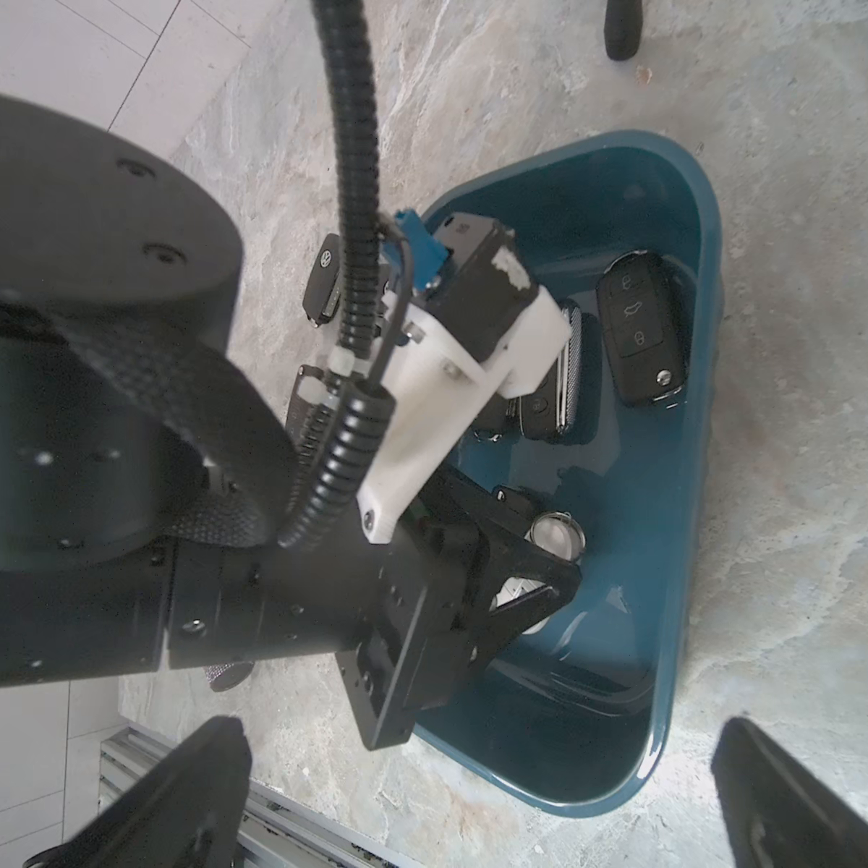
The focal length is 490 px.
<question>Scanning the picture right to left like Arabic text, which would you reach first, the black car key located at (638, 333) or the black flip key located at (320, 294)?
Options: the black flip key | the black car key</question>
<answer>the black car key</answer>
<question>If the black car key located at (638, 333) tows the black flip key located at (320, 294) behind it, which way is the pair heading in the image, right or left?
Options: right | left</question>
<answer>right</answer>
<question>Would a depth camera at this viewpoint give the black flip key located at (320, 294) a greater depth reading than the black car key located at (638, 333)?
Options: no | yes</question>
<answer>yes</answer>
